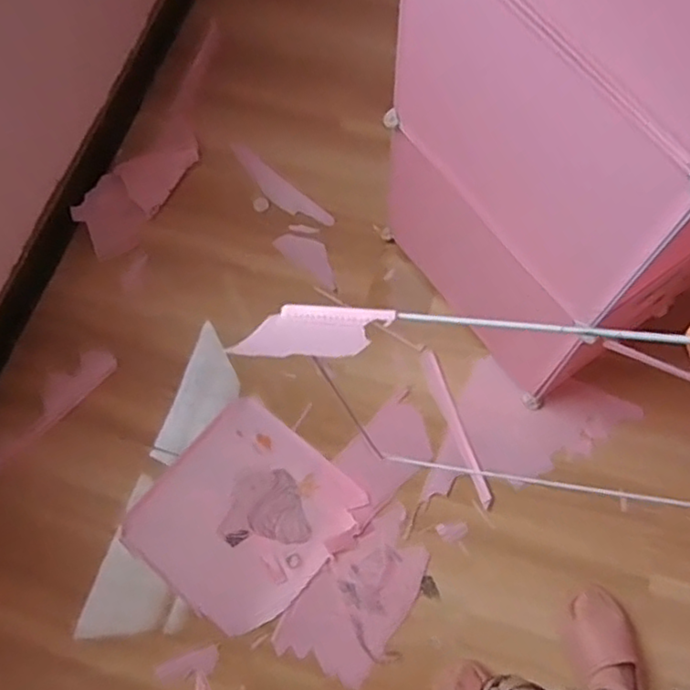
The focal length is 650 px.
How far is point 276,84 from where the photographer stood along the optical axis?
6.568 feet

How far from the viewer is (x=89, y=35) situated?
1445 mm

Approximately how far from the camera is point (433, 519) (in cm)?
119.6

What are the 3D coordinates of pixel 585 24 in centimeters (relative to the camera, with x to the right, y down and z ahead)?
(34.1, -45.5, 91.9)

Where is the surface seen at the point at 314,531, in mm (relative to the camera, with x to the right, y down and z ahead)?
(-56, 342, 1187)

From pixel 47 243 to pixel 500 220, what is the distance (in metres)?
0.970

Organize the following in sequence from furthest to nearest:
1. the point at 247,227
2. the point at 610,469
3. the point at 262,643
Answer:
the point at 247,227
the point at 610,469
the point at 262,643

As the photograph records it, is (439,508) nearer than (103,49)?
Yes

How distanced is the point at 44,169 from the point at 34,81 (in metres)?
0.180

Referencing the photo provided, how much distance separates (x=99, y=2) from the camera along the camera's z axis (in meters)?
1.453

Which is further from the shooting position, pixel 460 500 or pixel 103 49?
pixel 103 49

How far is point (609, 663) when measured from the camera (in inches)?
41.69

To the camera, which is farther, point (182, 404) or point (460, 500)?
point (182, 404)

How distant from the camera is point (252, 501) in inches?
47.58

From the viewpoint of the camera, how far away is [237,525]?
1.195m

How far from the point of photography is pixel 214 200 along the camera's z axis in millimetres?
1495

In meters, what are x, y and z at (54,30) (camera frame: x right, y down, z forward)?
(-0.620, -0.671, 1.382)

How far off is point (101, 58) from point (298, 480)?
41.36 inches

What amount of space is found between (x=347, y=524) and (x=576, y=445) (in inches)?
18.62

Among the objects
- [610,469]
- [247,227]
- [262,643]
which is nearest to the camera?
[262,643]

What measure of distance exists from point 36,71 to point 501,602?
4.602ft

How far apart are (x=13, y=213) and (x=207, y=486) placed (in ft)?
2.283

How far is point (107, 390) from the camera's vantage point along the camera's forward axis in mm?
1316
